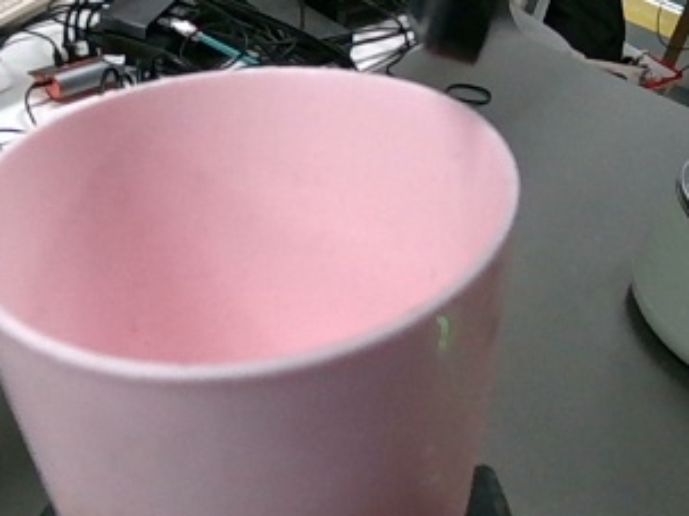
**Question:** How far is it from pixel (51, 353) over to pixel (255, 451) in inches? Return JSON.
**Answer:** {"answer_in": 0.9}

**Question:** How far off is pixel (635, 128) from pixel (296, 46) in inches? Return JSON.
**Answer:** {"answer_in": 18.3}

**Question:** quick q: pixel (310, 14) under 100 inches from the cam? Return JSON.
**Answer:** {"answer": true}

**Question:** distance camera pixel (51, 353)
Answer in inches. Return JSON.
**Answer:** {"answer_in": 3.4}

**Question:** Where along the depth axis is pixel (324, 203), counting from the camera in inches? Return JSON.
**Answer:** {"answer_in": 5.9}

**Question:** How far is pixel (635, 128) beyond pixel (303, 185) as seen from the camera in inches? Return JSON.
**Answer:** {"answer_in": 40.4}

**Question:** What's the depth of pixel (296, 46) in this frame in inches? Return JSON.
**Answer:** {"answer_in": 43.5}

**Question:** What's the range from the camera to pixel (255, 451) in inches? Return JSON.
**Answer:** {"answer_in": 3.6}

